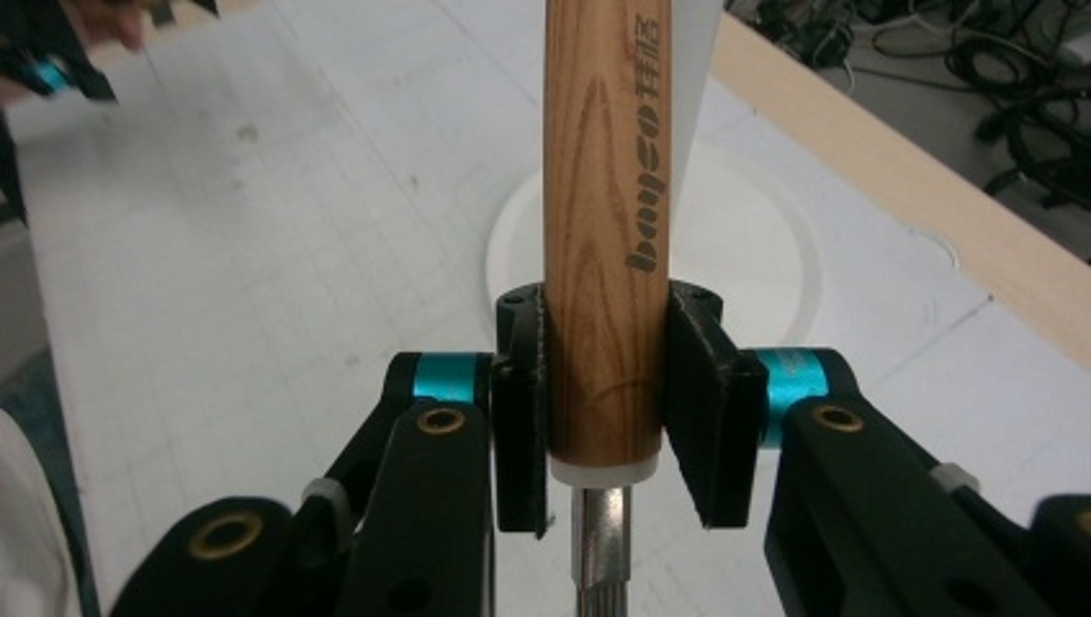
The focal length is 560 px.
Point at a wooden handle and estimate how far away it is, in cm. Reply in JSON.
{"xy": [608, 34], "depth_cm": 8.4}
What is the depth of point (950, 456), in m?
0.289
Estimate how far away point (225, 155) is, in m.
0.436
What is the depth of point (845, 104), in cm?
42.5
